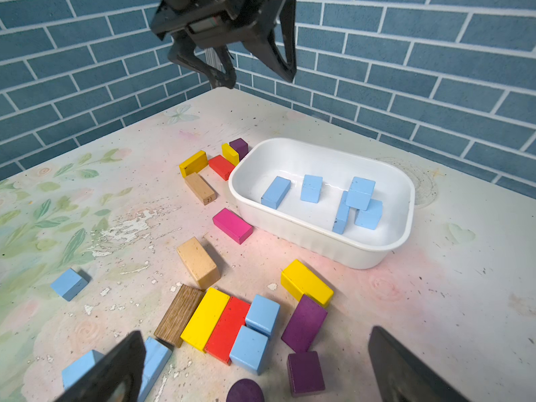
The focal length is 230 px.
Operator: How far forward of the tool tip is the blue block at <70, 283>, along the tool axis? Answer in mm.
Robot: roughly 159 mm
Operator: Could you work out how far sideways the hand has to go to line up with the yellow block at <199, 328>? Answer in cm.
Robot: 5.9 cm left
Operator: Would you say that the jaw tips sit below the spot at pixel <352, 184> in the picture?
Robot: yes
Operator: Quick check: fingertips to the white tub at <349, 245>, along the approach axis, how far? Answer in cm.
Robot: roughly 15.9 cm
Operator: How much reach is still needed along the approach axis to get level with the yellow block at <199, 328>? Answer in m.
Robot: roughly 0.106 m
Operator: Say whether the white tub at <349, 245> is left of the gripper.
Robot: no
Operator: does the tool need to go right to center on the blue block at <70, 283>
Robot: no
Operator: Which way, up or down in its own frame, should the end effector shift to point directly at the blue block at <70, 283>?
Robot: down
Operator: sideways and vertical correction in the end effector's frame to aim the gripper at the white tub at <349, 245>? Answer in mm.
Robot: 113 mm right, 67 mm down
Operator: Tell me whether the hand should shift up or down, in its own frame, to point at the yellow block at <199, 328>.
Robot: down
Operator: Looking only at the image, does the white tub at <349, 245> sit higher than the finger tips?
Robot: yes
